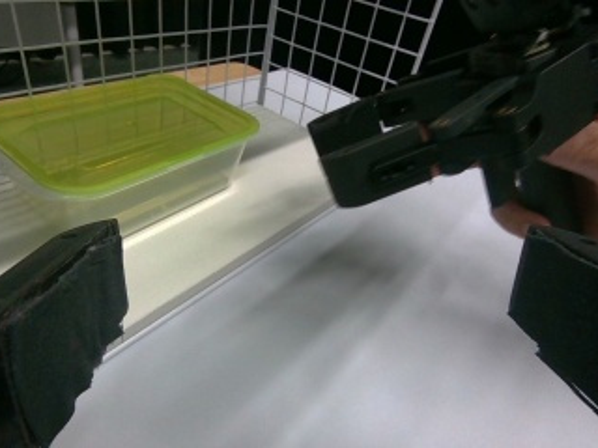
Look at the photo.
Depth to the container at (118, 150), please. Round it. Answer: Approx. 31 cm
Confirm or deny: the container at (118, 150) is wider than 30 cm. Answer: No
